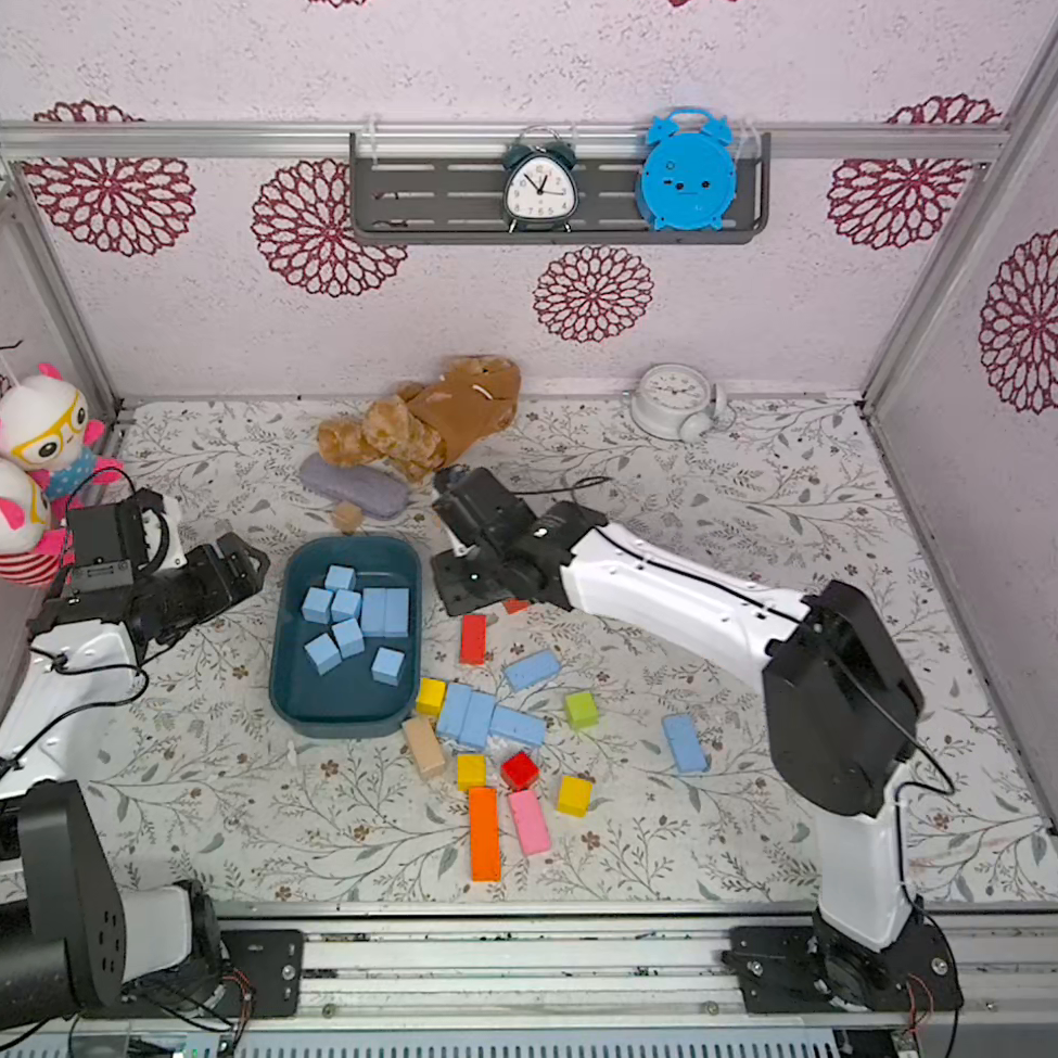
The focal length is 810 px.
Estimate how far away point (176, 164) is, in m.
0.98
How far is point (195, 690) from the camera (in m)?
0.94
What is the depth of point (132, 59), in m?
0.89
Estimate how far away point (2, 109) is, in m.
0.93
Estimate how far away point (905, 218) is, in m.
1.05
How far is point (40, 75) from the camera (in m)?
0.90
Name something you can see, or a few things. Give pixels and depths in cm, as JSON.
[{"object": "blue alarm clock", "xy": [689, 164], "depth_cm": 91.7}, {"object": "white alarm clock", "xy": [672, 402], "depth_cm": 118.8}, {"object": "long orange block", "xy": [487, 861], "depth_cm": 81.3}, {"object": "green cube block", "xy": [583, 712], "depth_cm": 90.0}, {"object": "dark green alarm clock", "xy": [540, 183], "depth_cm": 91.6}, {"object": "red cube", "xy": [518, 772], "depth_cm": 85.7}]
